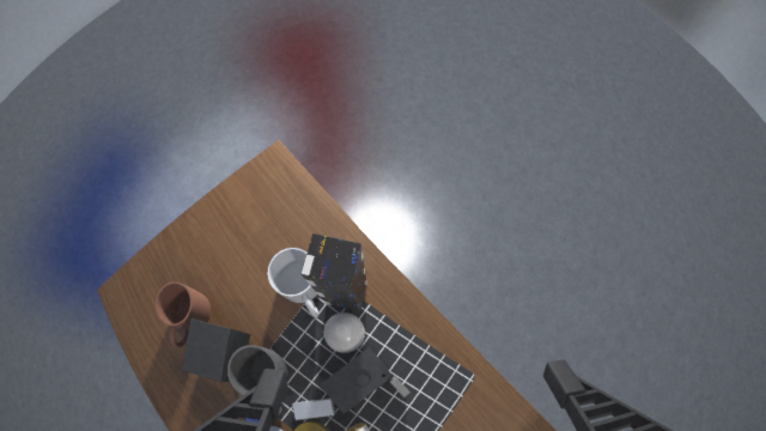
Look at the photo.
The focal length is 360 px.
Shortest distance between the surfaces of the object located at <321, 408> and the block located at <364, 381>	7 millimetres
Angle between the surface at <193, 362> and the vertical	90 deg
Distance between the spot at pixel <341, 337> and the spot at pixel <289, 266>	180 millimetres
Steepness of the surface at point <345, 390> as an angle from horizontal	0 deg
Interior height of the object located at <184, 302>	72 millimetres
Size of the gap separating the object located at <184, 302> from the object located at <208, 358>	17 millimetres
